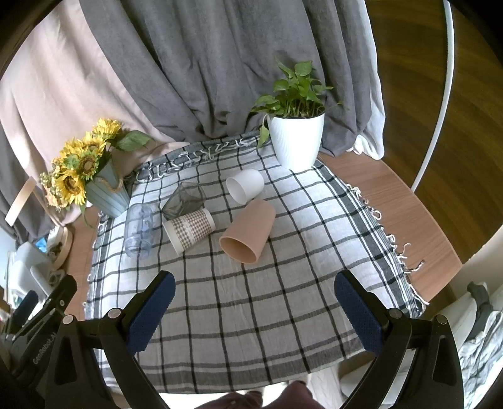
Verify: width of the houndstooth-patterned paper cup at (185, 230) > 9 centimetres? No
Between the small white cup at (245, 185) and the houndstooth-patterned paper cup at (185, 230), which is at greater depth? The farther one is the small white cup.
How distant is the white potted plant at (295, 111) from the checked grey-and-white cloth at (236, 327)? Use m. Around 0.47 metres.
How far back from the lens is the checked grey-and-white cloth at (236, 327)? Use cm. Estimated at 27 centimetres.
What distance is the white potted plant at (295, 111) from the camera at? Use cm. The camera is 41 centimetres from the white potted plant at (295, 111).
